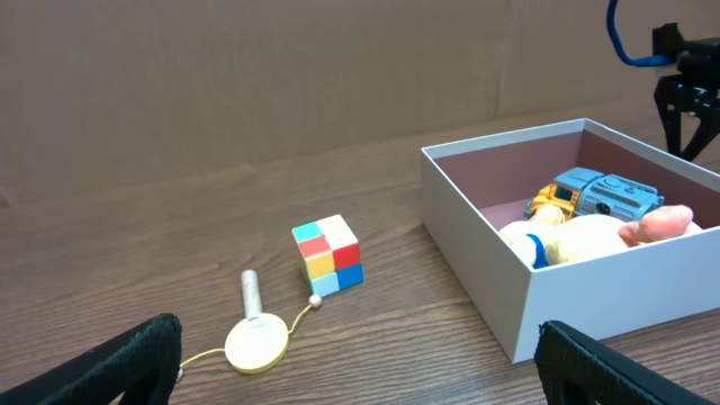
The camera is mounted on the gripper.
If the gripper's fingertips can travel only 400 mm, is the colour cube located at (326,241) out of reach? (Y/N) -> N
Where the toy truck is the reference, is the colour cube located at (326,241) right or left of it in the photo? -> Left
